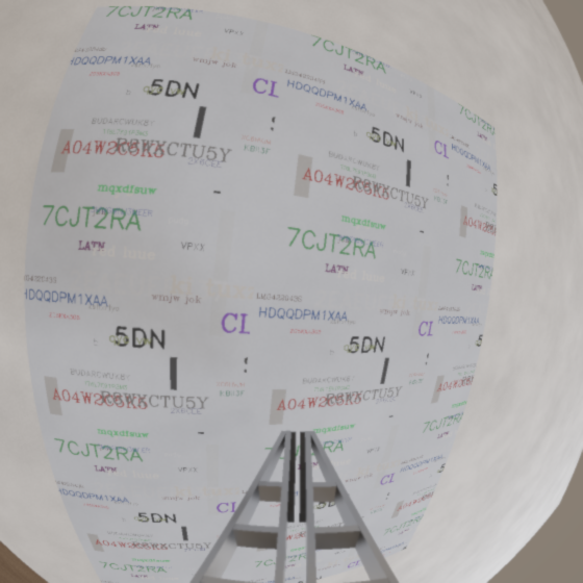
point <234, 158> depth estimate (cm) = 9.2
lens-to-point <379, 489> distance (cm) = 13.6
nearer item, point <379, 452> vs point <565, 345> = point <379, 452>
